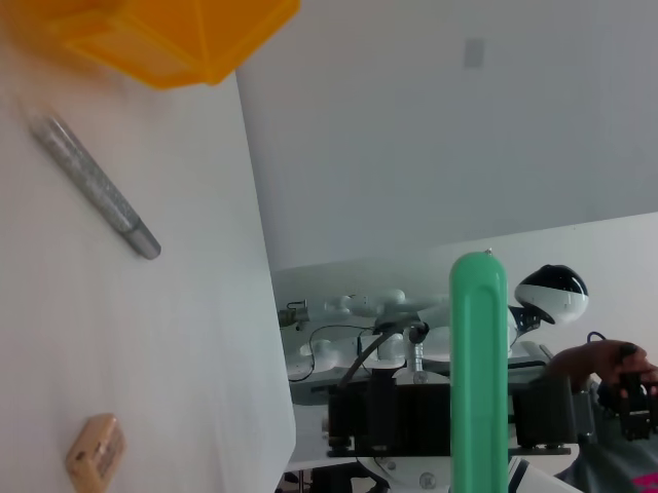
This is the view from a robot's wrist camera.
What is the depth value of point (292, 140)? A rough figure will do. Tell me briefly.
Point (292, 140) appears at a camera distance of 72 centimeters.
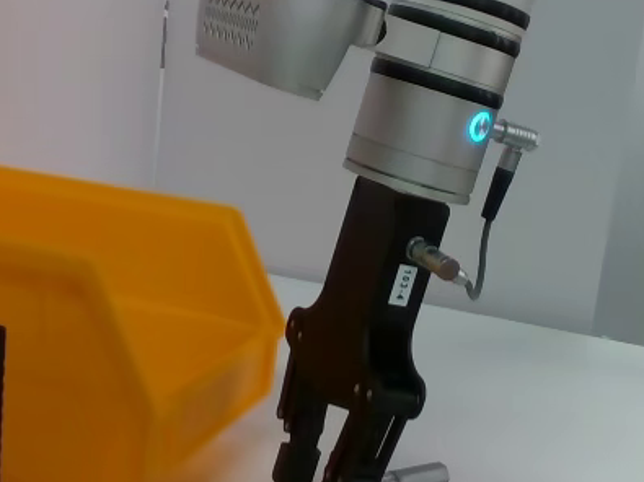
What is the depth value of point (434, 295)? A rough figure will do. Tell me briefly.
Point (434, 295) appears at a camera distance of 84 centimeters.
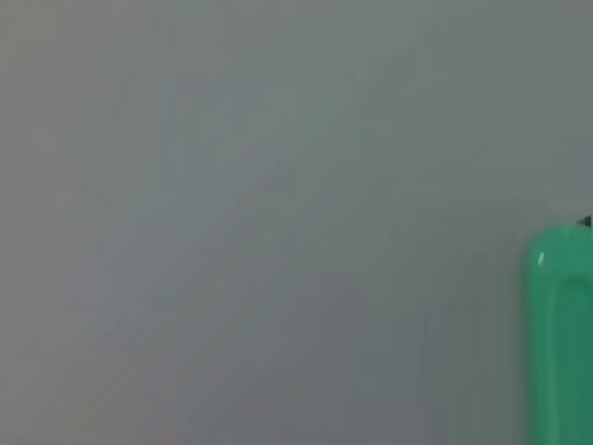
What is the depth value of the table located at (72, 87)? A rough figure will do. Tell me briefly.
The table located at (72, 87) appears at a camera distance of 20 centimeters.
